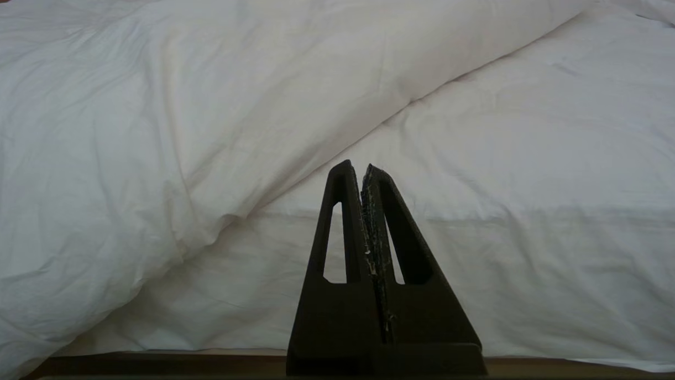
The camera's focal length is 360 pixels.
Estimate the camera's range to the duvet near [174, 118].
Approximately 323 millimeters
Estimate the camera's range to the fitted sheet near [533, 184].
Approximately 359 millimeters
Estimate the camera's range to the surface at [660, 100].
Approximately 488 millimeters
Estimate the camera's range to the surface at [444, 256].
Approximately 365 millimeters
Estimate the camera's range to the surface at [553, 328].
Approximately 408 millimeters
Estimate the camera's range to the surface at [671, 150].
Approximately 390 millimeters
